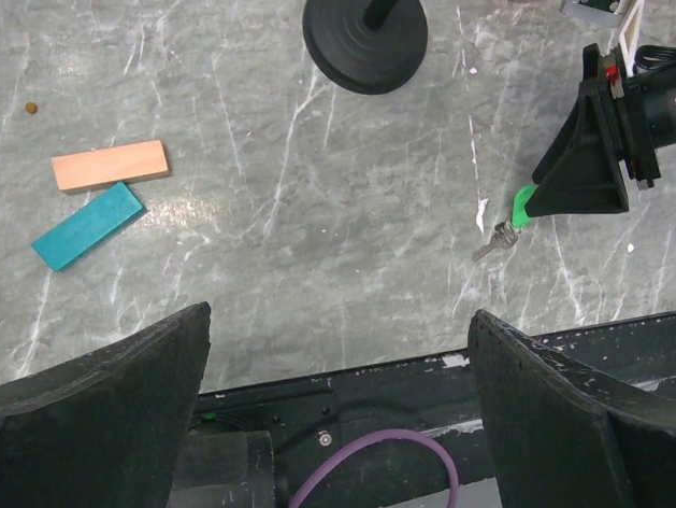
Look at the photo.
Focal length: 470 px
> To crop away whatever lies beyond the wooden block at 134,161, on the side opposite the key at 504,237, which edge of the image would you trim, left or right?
left
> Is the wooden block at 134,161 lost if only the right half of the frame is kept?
yes
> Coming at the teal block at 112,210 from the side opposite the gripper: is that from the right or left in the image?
left
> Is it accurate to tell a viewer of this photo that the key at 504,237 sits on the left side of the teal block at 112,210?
no
